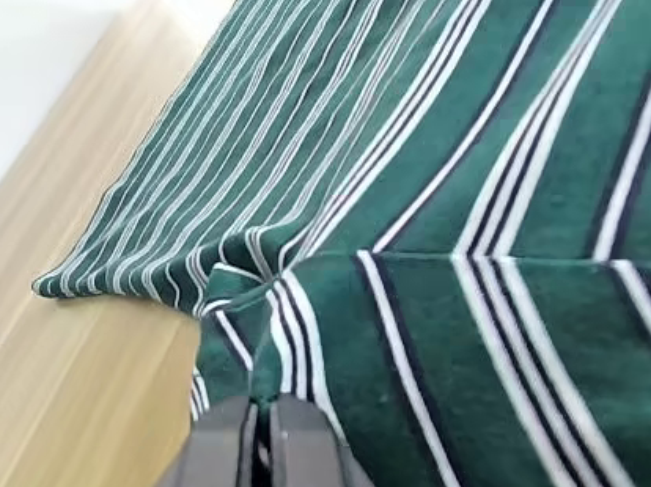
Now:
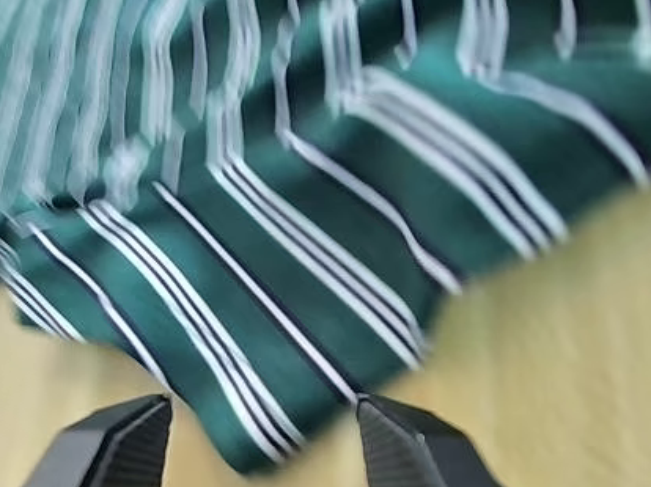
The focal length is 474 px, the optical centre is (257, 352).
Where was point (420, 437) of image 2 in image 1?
on the gripper
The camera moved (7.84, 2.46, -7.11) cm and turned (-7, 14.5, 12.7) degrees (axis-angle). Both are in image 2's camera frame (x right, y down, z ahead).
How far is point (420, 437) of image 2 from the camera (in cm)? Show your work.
Match in image 1: it moves with the camera, so can't triangulate
Estimated depth ≈ 7.1 cm
